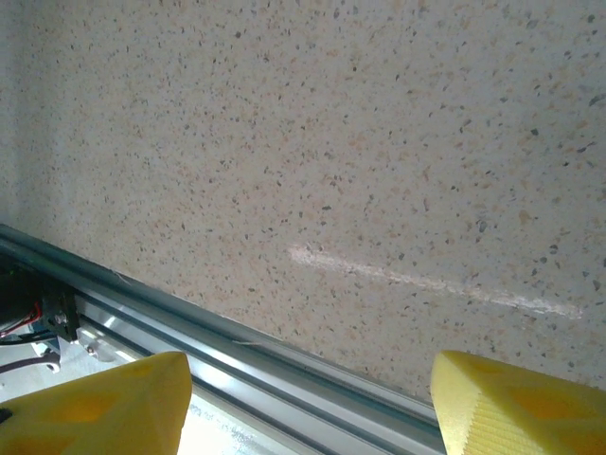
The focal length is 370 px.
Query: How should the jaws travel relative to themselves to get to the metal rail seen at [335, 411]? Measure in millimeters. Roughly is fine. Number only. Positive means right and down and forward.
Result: (19, 141, 97)
